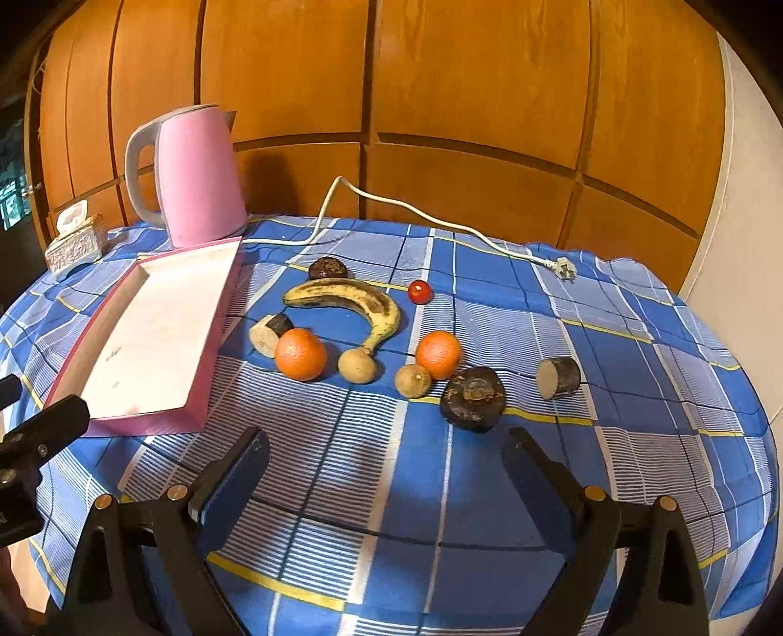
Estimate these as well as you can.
If a detector's box for the kettle landed squarely on the cut stub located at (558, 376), is the box displaced to the right or left of where it belongs?
Answer:
right
In a horizontally flipped copy of this image, which side of the cut stub would the kettle be on, right or left?
Answer:
right
Which of the kettle or the cut stub could a straight wire from the camera reach using the shorter length?
Answer:
the cut stub
Using the usual image convention with the origin at the top-left corner, which has a greater row index: the small round fruit located at (300, 354) or the kettle?
Answer:
the small round fruit
Would pulling the tray located at (140, 363) to the left bring it closer to the centre of the photo?
Answer:
no
